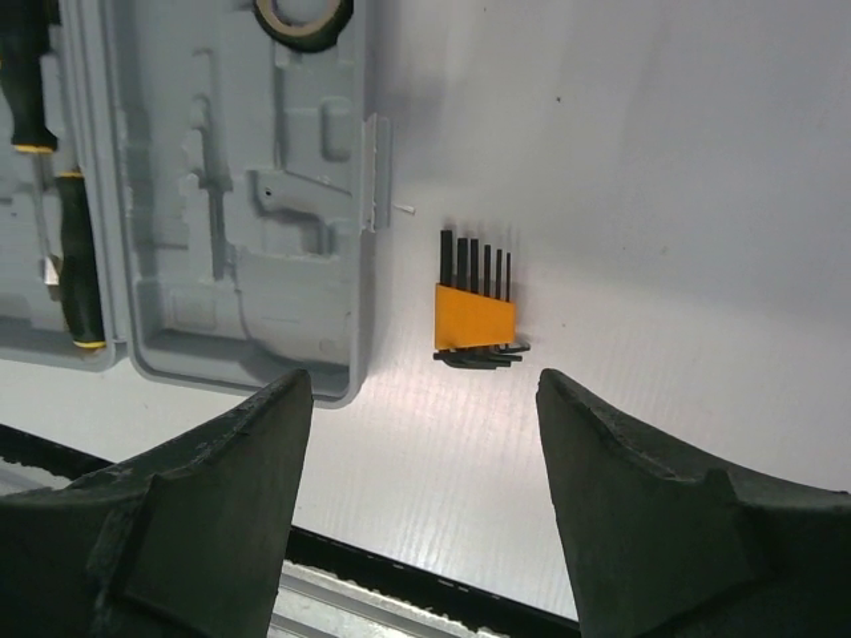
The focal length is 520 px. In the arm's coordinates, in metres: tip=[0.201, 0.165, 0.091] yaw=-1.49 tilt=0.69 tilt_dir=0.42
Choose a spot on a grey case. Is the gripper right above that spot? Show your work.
Grey case: at (232, 152)
Where the gripper would land: (468, 318)
Error right in the image ≈ -0.102 m
Error up in the image ≈ 0.067 m
Image right, in the arm's axes = (cos(yaw), sin(yaw)) = (cos(-1.49), sin(-1.49)) = (0.081, -0.997)
Image up, in the arm's axes = (-sin(yaw), cos(yaw)) = (0.997, 0.081)
Move = error right × image right + error up × image up = -0.102 × (0.081, -0.997) + 0.067 × (0.997, 0.081) = (0.059, 0.107) m
Target = tip + move = (0.201, 0.165) + (0.059, 0.107) = (0.260, 0.272) m
Distance to move = √(0.059² + 0.107²) = 0.122 m
Lined up (within 0.02 m)? 0.122 ≥ 0.02, so no
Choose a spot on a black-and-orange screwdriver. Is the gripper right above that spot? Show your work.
Black-and-orange screwdriver: at (84, 306)
Where the gripper would land: (468, 318)
Error right in the image ≈ -0.183 m
Error up in the image ≈ -0.002 m
Image right, in the arm's axes = (cos(yaw), sin(yaw)) = (cos(-1.49), sin(-1.49)) = (0.081, -0.997)
Image up, in the arm's axes = (-sin(yaw), cos(yaw)) = (0.997, 0.081)
Move = error right × image right + error up × image up = -0.183 × (0.081, -0.997) + (-0.002) × (0.997, 0.081) = (-0.017, 0.182) m
Target = tip + move = (0.201, 0.165) + (-0.017, 0.182) = (0.184, 0.347) m
Distance to move = √((-0.017)² + 0.182²) = 0.183 m
Lined up (within 0.02 m)? 0.183 ≥ 0.02, so no
